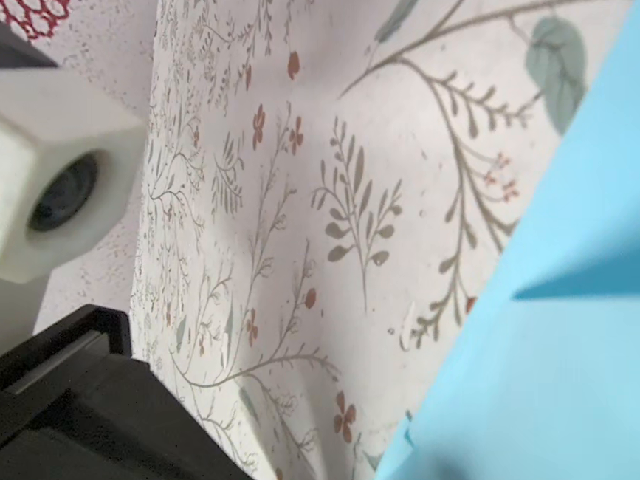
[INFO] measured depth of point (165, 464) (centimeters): 12.6
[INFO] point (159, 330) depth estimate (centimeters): 41.7
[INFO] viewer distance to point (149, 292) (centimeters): 47.3
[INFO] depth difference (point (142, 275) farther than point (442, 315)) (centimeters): 43.6
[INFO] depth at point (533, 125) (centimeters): 8.1
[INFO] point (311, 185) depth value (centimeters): 16.3
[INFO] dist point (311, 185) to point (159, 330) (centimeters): 29.6
